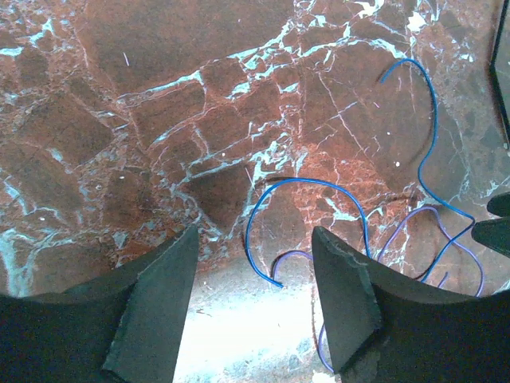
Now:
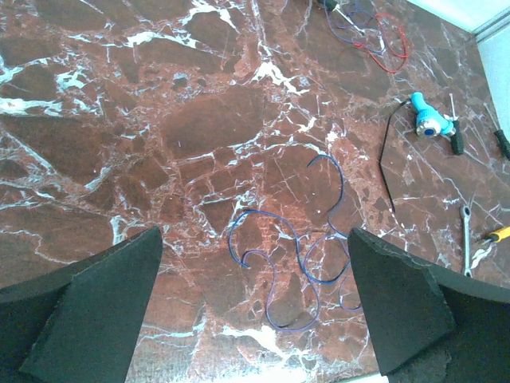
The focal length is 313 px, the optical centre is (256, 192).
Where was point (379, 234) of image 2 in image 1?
[489, 190]
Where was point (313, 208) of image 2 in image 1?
[388, 160]
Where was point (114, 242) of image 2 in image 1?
[11, 286]
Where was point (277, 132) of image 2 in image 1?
[321, 21]
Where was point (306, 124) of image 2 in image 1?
[372, 2]
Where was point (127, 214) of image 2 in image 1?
[32, 223]
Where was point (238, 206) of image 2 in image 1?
[258, 174]
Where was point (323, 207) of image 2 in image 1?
[404, 155]
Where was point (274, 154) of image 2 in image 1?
[318, 64]
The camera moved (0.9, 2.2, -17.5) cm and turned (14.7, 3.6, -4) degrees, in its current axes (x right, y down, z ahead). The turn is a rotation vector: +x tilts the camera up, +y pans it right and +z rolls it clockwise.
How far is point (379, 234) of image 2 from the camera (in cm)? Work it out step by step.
Same point in image 1: (489, 190)
Lens distortion: small
With the camera's turn undone = (489, 190) rotated by (-14.7, -3.6, 4) degrees = (465, 286)
Shift in x = 465 - 379 = 86 px
Pixels from centre = 465 - 256 = 209 px
Depth = (focal length * move right - pixels from centre * move ahead) / shift = (313 * 0.9 - 209 * (-17.5)) / 86 = (281.7 - (-3657.5)) / 86 = 3939.2 / 86 = 45.8 cm
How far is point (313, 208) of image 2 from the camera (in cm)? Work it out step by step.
Same point in image 1: (388, 160)
Lens distortion: small
With the camera's turn undone = (388, 160) rotated by (-14.7, -3.6, 4) degrees = (366, 249)
Shift in x = 366 - 313 = 53 px
Pixels from centre = 366 - 256 = 110 px
Depth = (focal length * move right - pixels from centre * move ahead) / shift = (313 * 0.9 - 110 * (-17.5)) / 53 = (281.7 - (-1925)) / 53 = 2206.7 / 53 = 41.6 cm
